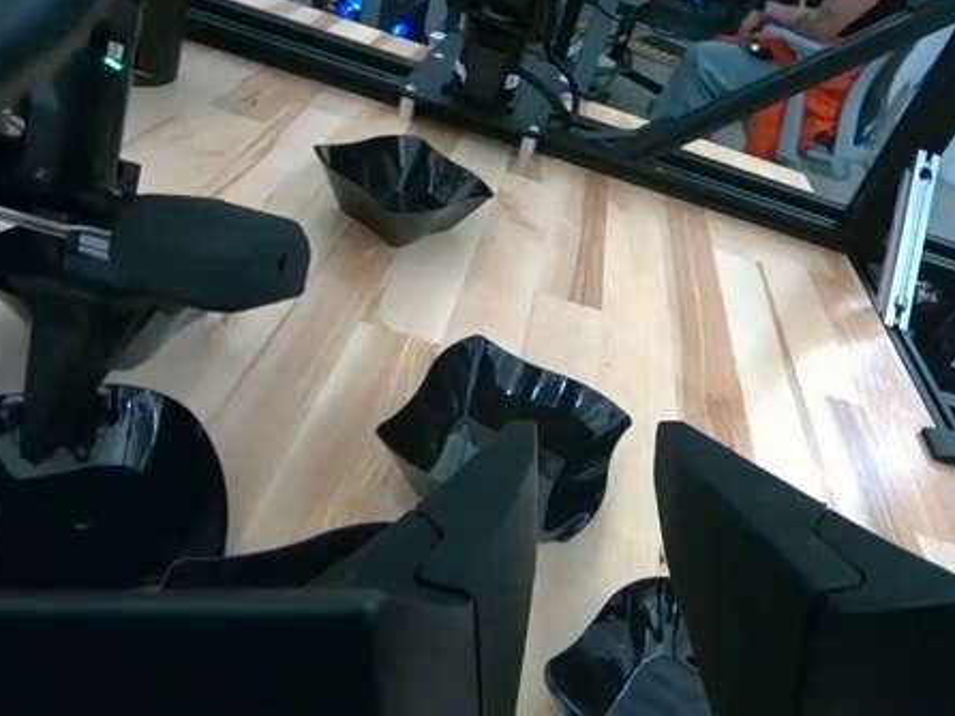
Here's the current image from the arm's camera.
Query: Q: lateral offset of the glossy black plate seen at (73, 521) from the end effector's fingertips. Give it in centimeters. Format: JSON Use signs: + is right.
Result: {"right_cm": -16.4}
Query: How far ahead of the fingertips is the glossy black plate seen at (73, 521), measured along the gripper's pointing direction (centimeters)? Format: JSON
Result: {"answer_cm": 9.6}
